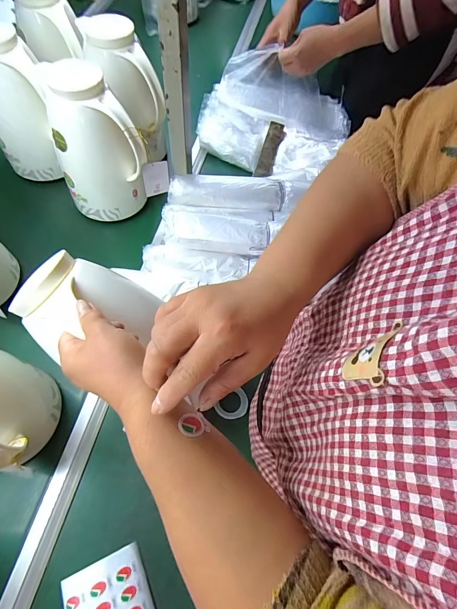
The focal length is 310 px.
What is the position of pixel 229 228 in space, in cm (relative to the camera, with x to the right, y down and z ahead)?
(0.0, -13.7, 57.7)

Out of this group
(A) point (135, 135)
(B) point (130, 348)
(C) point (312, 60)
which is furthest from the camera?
(C) point (312, 60)

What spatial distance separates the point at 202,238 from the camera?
1.871 ft

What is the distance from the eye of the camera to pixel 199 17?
47.54 inches

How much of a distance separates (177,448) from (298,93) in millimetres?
1015

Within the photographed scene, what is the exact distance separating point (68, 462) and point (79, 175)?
0.514m

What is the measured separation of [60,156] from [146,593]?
0.708 meters

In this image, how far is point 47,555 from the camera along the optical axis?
1.320ft

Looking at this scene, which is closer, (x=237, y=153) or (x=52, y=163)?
(x=52, y=163)

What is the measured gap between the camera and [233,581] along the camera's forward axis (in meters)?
0.188

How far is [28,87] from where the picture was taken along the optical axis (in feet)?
1.888

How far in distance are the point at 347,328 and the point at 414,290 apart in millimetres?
63

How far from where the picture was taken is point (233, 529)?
0.663ft

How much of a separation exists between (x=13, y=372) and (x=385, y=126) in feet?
1.701

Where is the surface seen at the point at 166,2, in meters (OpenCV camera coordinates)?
(-0.079, -0.378, 0.409)

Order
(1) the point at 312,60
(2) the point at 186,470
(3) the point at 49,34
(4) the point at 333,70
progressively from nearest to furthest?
(2) the point at 186,470 → (3) the point at 49,34 → (1) the point at 312,60 → (4) the point at 333,70

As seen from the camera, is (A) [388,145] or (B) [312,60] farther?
(B) [312,60]

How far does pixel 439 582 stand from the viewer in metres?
0.130

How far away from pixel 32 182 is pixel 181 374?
74.4 centimetres

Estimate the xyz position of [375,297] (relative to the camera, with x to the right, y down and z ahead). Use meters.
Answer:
(0.111, -0.005, 0.238)

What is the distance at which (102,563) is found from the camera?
15.44 inches

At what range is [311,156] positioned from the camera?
0.789 meters

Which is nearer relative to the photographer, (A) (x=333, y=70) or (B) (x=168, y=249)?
(B) (x=168, y=249)
